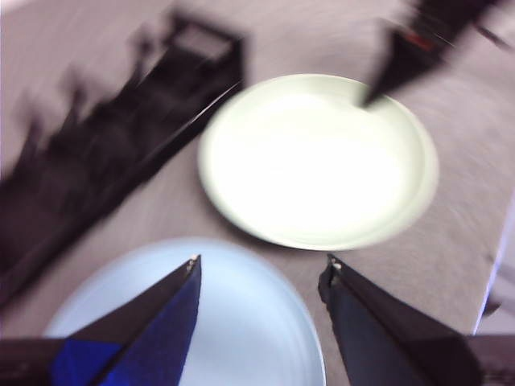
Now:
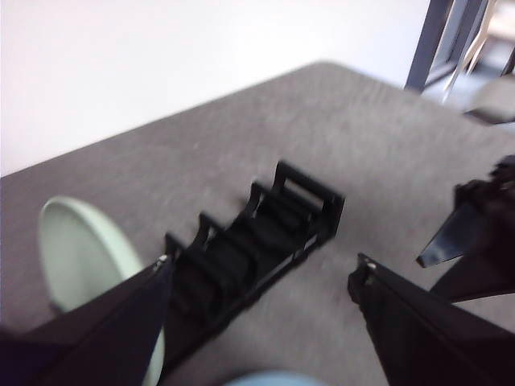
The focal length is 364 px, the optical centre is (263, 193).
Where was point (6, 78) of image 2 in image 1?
out of view
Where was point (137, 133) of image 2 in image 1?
out of view
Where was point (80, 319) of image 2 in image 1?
on the gripper
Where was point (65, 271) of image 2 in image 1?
out of view
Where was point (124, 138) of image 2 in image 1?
out of view
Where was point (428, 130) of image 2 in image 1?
out of view
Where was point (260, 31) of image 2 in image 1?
out of view
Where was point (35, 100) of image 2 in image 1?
out of view
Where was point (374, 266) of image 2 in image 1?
on the gripper
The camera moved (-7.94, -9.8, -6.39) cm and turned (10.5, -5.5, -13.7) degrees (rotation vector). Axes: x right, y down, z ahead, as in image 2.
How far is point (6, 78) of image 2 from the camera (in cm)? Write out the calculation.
Match in image 1: out of view, so can't triangulate
Estimated depth ≈ 56.2 cm
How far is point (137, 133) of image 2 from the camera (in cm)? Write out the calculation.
Match in image 1: out of view, so can't triangulate
Estimated depth ≈ 74.6 cm
